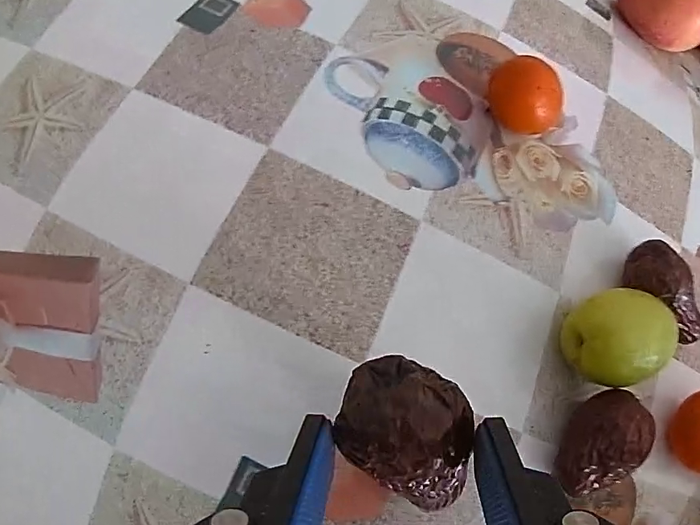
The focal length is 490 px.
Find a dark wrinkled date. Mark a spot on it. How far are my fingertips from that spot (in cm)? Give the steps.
Where the fingertips would meet: pixel (397, 426), depth: about 13.1 cm
Dark wrinkled date: pixel (406, 439), depth: about 10.6 cm
Ahead = object depth - fingertip depth = 10.6 - 13.1 = -2.5 cm
Right of the fingertips: about 0.2 cm
Down from the fingertips: about -0.4 cm
Distance = sqrt(ahead^2 + right^2 + down^2) = sqrt((-2.5)^2 + 0.2^2 + (-0.4)^2) = 2.5 cm
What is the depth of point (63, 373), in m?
0.137
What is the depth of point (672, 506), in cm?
19.4
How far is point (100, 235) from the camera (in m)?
0.152
